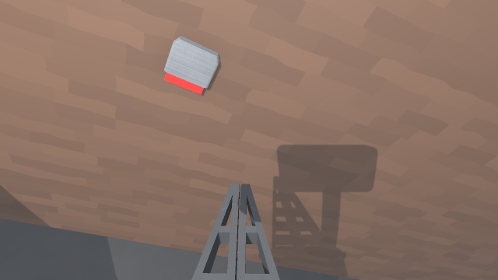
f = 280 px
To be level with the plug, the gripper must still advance 11.8 cm.
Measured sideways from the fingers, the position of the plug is 4.3 cm left.
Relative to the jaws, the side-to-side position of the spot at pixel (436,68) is 16.1 cm right.
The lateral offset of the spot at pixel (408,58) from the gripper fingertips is 13.4 cm right.
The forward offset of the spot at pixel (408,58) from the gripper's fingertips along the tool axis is 12.6 cm.
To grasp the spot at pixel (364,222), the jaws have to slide right.
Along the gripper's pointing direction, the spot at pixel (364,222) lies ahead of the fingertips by 13.5 cm.
